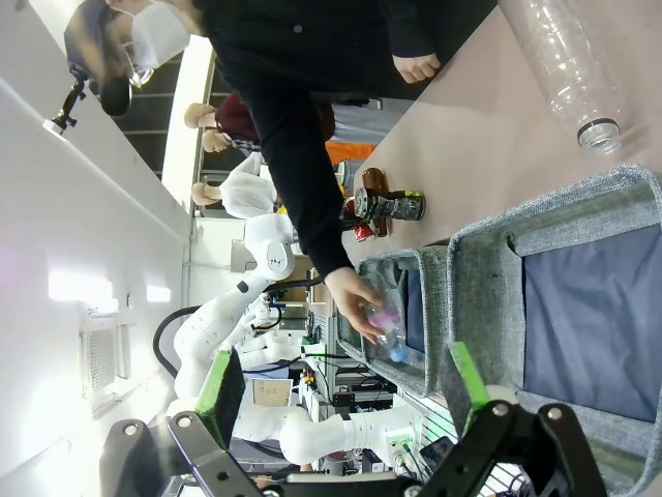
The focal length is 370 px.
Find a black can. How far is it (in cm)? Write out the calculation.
Location: (405, 204)
Edge pixels: (355, 203), (424, 205)
Size in the image = √((424 − 355)² + (205 − 203)²) = 69 px
Physical size ≈ 13.4 cm
Depth = focal length × physical size ÷ size in the image = 370 × 13.4 ÷ 69 = 71.9 cm
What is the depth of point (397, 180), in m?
0.849
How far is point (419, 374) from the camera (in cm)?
60.8
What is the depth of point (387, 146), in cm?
92.9
